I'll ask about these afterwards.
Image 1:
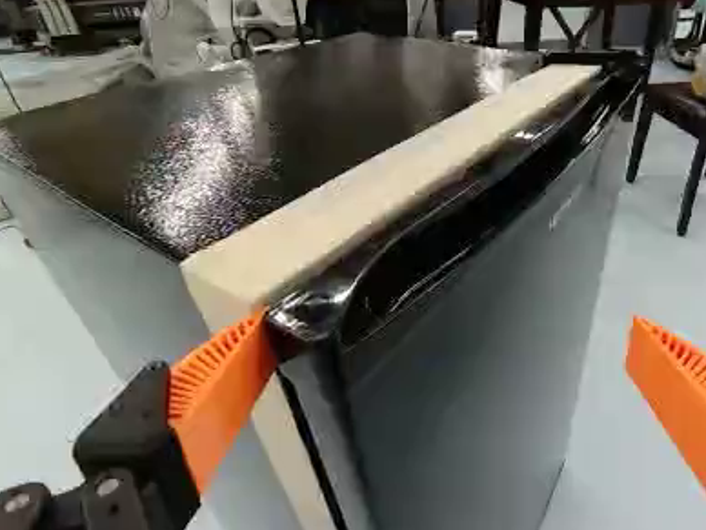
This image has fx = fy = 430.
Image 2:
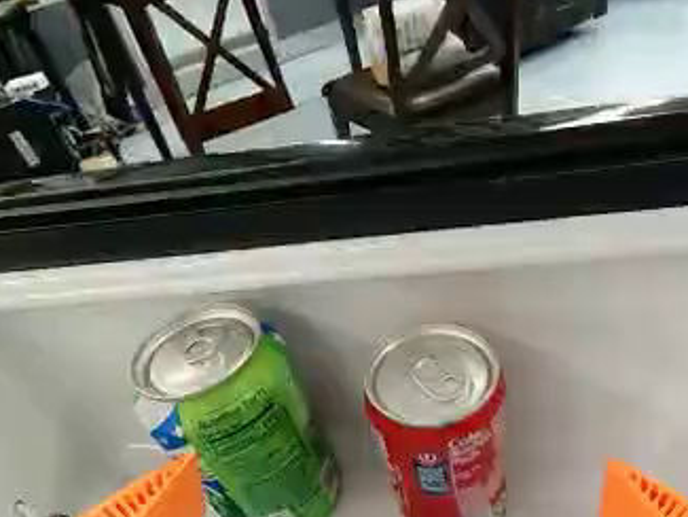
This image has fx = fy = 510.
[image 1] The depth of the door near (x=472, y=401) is 29 centimetres.
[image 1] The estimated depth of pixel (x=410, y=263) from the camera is 20 centimetres.
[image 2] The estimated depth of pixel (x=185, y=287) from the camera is 23 centimetres.
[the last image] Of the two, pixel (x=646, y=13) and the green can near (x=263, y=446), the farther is pixel (x=646, y=13).
